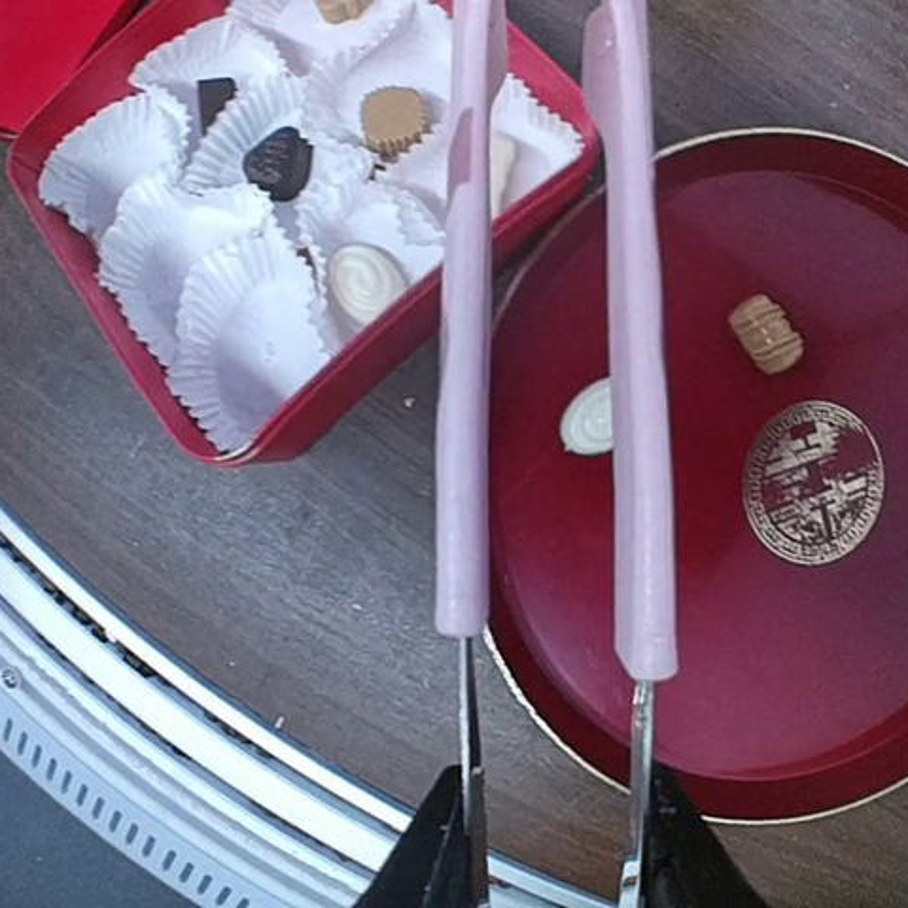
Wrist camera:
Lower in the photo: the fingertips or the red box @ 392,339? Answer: the fingertips
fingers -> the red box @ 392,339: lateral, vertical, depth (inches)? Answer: left by 2.2 inches, up by 1.4 inches and forward by 5.8 inches
